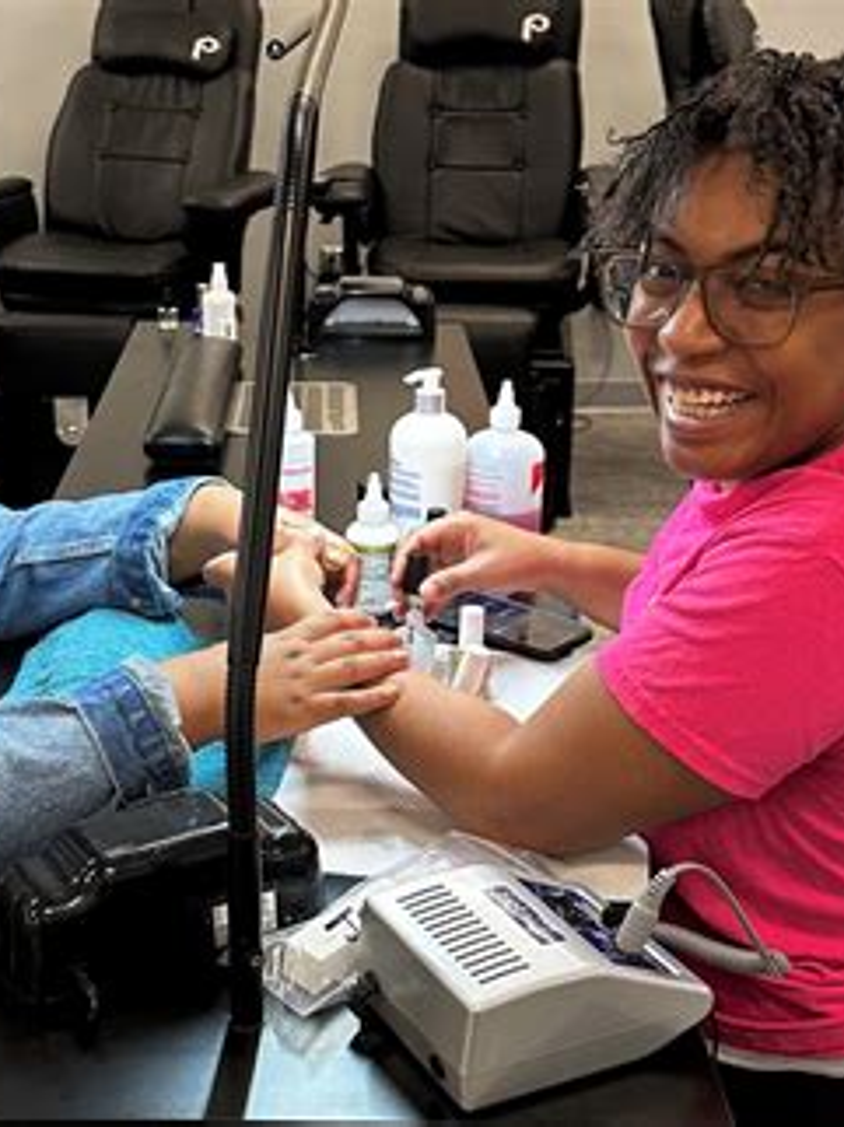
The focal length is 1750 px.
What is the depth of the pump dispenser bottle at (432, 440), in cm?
177.2
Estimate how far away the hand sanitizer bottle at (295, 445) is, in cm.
181.5
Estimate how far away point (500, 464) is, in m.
1.77
